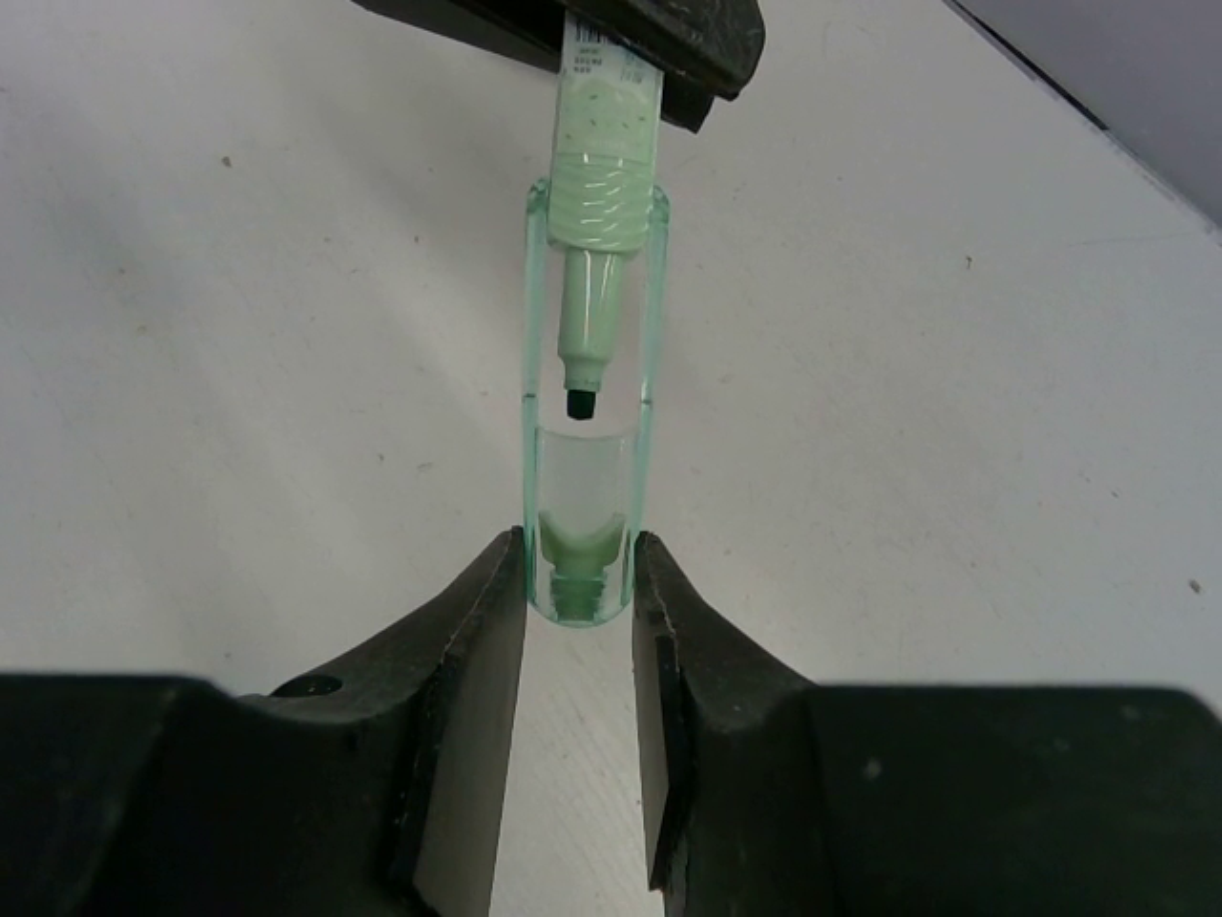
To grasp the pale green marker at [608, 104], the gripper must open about 1.8 centimeters.
